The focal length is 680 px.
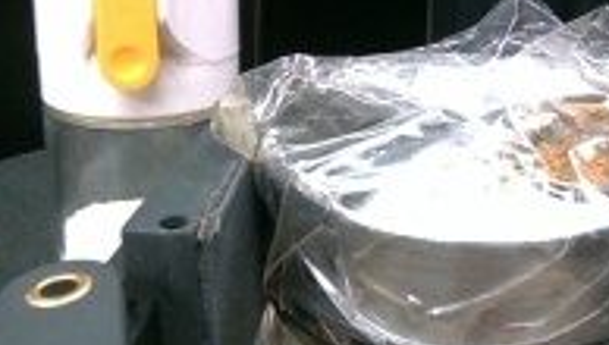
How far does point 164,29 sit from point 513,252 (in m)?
0.15

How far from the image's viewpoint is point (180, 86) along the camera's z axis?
20.5cm

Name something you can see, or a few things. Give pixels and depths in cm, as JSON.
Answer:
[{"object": "shaker jar", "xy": [133, 67], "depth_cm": 18.9}]

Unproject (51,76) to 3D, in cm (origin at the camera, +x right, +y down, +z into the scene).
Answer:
(-7.2, -2.9, 21.0)

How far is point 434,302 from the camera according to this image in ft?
0.23

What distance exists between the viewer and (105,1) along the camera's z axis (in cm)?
18.1

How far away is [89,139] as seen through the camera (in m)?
0.21

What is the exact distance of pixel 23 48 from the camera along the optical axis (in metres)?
1.25

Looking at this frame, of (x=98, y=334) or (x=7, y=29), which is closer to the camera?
(x=98, y=334)

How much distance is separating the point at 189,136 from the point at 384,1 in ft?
4.21

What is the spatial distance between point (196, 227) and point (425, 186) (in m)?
0.02

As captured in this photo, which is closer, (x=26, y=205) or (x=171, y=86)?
(x=171, y=86)

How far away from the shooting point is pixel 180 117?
0.21 metres

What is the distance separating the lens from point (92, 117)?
0.21 m

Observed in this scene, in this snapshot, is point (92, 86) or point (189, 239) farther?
point (92, 86)

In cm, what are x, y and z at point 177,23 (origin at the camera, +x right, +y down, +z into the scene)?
(-3.5, -4.2, 19.4)

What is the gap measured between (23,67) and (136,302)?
50.57 inches

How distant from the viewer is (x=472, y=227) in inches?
2.65
